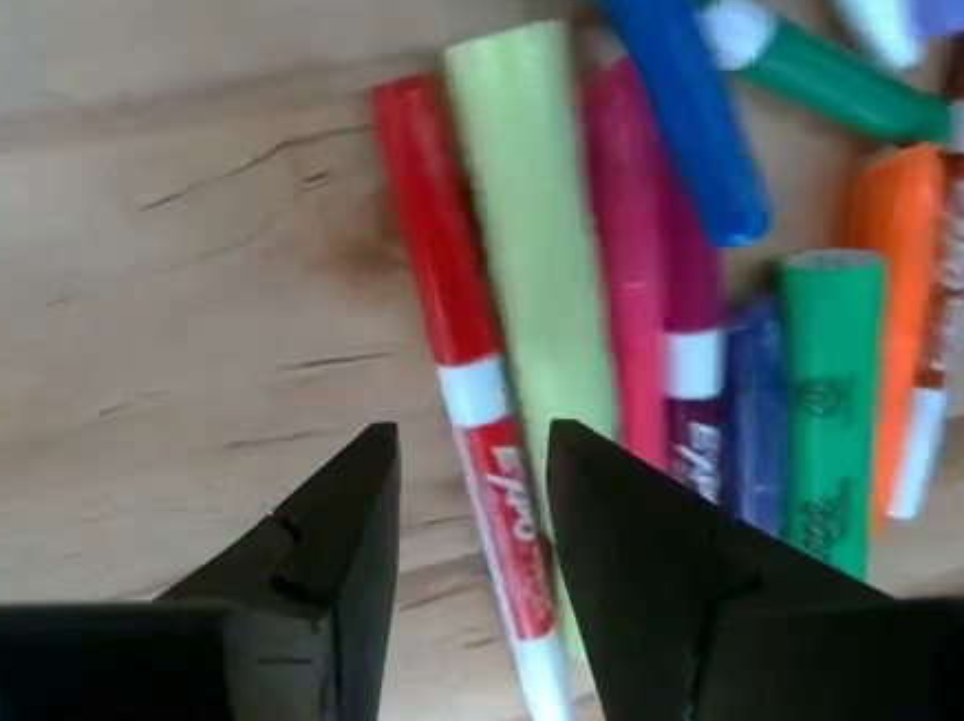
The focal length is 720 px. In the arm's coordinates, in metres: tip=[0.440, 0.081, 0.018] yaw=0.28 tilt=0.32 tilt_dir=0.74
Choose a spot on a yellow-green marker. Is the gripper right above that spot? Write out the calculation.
Yellow-green marker: at (532, 217)
Spot straight below the gripper: (450, 414)
Error right in the picture ≈ 0.012 m
Error up in the picture ≈ 0.033 m
Picture right, in the arm's axes = (cos(yaw), sin(yaw)) = (cos(0.28), sin(0.28)) = (0.961, 0.276)
Picture up, in the arm's axes = (-sin(yaw), cos(yaw)) = (-0.276, 0.961)
Move = error right * picture right + error up * picture up = 0.012 * (0.961, 0.276) + 0.033 * (-0.276, 0.961) = (0.002, 0.035) m
New position = tip + move = (0.440, 0.081) + (0.002, 0.035) = (0.442, 0.116) m
Length of the move = sqrt(0.002^2 + 0.035^2) = 0.035 m
Lined up (within 0.02 m)? 0.035 >= 0.02, so no
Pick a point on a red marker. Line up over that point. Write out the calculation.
Red marker: at (451, 349)
Spot straight below the gripper: (450, 414)
Error right in the picture ≈ 0.000 m
Error up in the picture ≈ 0.011 m
Picture right, in the arm's axes = (cos(yaw), sin(yaw)) = (cos(0.28), sin(0.28)) = (0.961, 0.276)
Picture up, in the arm's axes = (-sin(yaw), cos(yaw)) = (-0.276, 0.961)
Move = error right * picture right + error up * picture up = 0.000 * (0.961, 0.276) + 0.011 * (-0.276, 0.961) = (-0.003, 0.011) m
New position = tip + move = (0.440, 0.081) + (-0.003, 0.011) = (0.437, 0.092) m
Length of the move = sqrt((-0.003)^2 + 0.011^2) = 0.011 m
Already lined up (within 0.02 m)? 0.011 < 0.02, so yes
